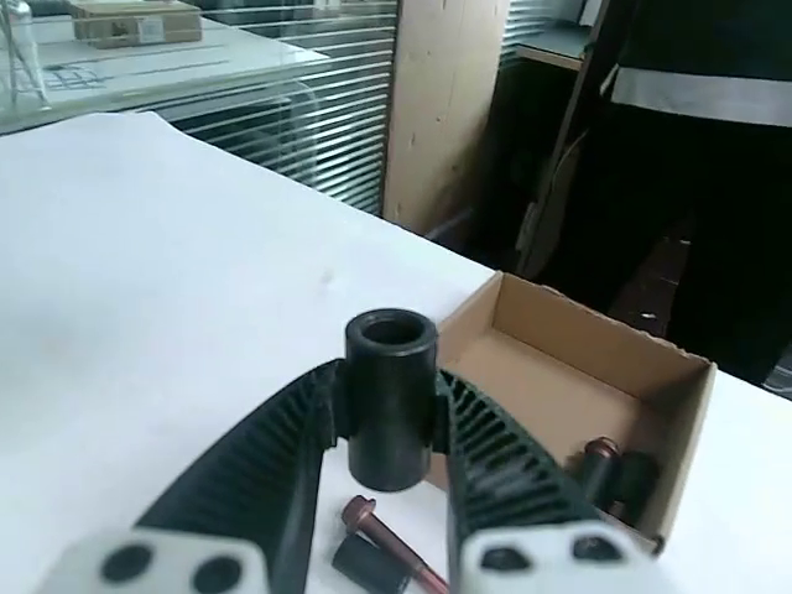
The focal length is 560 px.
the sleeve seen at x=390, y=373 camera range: 12.0 cm.
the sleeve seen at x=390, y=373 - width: 2.0 cm.
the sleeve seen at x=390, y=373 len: 4.4 cm.
